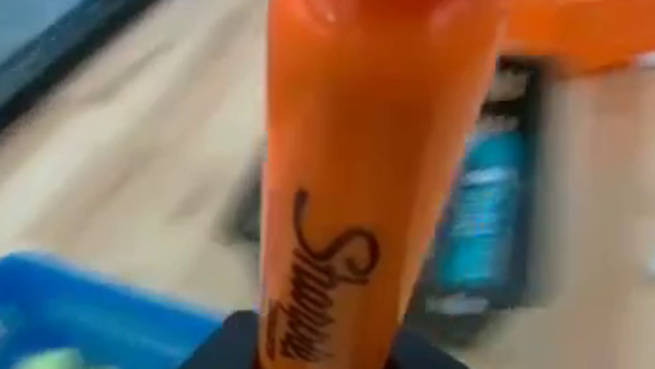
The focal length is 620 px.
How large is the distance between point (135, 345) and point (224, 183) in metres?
0.13

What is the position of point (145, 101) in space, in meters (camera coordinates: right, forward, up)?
(-0.118, 0.390, 0.053)

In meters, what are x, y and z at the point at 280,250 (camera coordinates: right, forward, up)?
(-0.005, 0.065, -0.007)

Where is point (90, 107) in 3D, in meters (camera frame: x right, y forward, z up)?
(-0.154, 0.389, 0.050)

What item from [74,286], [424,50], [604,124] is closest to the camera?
[424,50]

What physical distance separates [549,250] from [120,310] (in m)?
0.19

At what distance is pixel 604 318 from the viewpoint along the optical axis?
0.858ft

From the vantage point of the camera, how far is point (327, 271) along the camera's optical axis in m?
0.06

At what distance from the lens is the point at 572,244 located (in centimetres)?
29.3

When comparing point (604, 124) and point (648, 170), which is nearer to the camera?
point (648, 170)

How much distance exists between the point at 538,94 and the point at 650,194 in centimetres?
7.7

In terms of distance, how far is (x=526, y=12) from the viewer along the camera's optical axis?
0.38m

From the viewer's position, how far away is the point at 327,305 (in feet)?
0.22

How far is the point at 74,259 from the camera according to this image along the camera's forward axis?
0.950ft

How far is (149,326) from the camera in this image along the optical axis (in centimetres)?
20.4

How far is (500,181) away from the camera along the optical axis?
29.3cm

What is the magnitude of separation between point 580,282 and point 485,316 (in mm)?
72

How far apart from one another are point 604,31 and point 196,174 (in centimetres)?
24.3

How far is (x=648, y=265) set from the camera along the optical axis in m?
0.28

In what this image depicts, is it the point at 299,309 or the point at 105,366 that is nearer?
the point at 299,309

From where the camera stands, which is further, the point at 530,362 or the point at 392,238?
the point at 530,362

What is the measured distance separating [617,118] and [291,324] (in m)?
0.34

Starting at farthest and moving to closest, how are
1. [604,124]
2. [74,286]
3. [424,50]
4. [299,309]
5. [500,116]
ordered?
[604,124] > [500,116] > [74,286] > [299,309] > [424,50]
